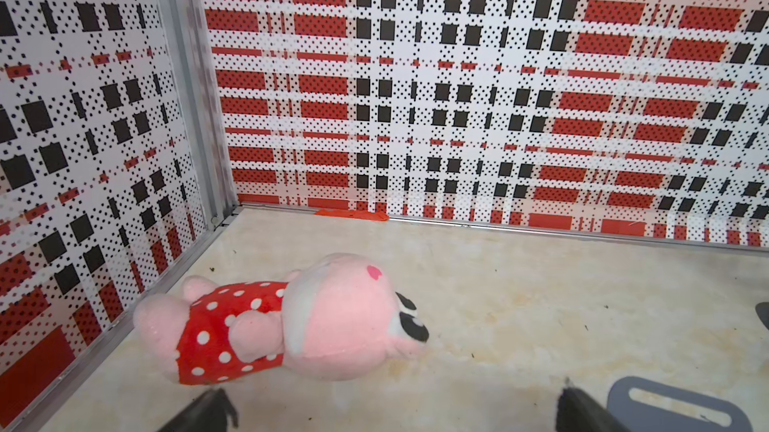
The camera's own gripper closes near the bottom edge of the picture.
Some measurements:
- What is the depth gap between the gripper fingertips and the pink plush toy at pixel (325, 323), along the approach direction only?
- About 12.0 cm.
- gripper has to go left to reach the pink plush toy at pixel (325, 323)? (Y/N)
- Y.
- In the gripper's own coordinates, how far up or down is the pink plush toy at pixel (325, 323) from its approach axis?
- Down by 8.3 cm.
